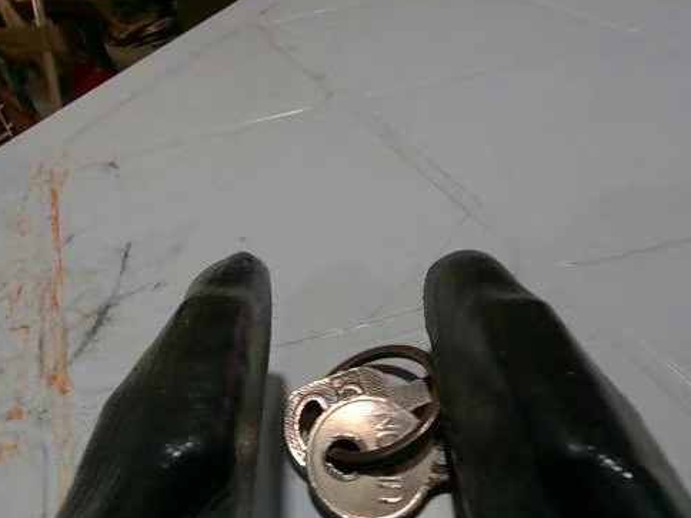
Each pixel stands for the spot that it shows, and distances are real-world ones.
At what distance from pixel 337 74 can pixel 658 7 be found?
141mm

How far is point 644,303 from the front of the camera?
5.00 inches

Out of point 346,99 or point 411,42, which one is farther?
point 411,42

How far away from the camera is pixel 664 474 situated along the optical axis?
2.59 inches

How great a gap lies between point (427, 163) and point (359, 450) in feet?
0.34

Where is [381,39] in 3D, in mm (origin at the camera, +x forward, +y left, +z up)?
(268, -17, 102)

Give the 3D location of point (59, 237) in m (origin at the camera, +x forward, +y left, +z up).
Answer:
(0.171, 0.088, 0.006)

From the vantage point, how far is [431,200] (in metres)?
0.17

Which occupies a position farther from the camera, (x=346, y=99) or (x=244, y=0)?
(x=244, y=0)

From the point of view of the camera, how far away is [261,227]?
164mm

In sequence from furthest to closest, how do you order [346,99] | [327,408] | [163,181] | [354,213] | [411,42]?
[411,42], [346,99], [163,181], [354,213], [327,408]

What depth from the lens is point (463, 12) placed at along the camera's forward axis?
0.28m

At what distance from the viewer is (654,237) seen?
0.468ft

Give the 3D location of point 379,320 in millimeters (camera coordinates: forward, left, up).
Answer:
(130, -7, -14)

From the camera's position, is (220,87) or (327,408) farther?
(220,87)

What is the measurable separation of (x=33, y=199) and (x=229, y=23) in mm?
171

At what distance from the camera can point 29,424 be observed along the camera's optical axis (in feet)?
0.39

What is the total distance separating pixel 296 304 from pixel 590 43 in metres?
0.18

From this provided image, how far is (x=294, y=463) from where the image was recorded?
4.15 inches

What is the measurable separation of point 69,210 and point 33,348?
63 millimetres

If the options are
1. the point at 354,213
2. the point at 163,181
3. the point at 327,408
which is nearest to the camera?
the point at 327,408

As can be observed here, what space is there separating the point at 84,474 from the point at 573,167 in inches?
5.96

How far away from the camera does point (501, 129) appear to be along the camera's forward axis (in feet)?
0.63
